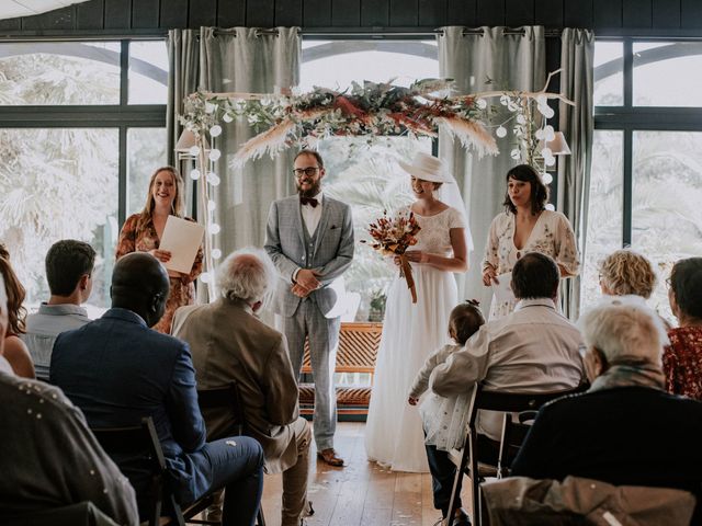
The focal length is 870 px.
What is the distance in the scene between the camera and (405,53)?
7.03m

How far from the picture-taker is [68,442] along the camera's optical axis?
1.64 meters

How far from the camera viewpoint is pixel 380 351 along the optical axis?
529 cm

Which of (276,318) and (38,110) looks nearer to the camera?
(276,318)

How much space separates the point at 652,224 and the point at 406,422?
309 cm

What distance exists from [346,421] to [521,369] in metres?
3.65

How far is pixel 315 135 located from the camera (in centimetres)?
573

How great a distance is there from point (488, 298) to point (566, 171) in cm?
115

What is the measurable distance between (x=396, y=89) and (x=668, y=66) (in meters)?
2.64

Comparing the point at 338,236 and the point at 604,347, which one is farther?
the point at 338,236

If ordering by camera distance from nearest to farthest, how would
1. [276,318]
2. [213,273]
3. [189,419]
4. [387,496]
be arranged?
[189,419] → [387,496] → [276,318] → [213,273]

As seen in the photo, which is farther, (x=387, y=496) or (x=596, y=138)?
(x=596, y=138)

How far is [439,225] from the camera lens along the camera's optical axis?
516 cm

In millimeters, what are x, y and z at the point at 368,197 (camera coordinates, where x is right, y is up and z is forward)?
(136, 522, 6984)

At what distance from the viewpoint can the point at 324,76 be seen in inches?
278

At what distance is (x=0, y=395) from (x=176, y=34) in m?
5.73

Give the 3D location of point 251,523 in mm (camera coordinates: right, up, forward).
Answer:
(-352, -924, 3096)

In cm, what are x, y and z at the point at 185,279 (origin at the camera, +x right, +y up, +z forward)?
(-97, -10, 511)

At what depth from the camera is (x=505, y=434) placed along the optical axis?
10.0 ft

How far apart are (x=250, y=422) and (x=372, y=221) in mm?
3810

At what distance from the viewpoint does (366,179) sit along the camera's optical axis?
22.9 feet

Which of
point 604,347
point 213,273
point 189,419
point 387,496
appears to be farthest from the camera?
point 213,273

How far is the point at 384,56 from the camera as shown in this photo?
277 inches
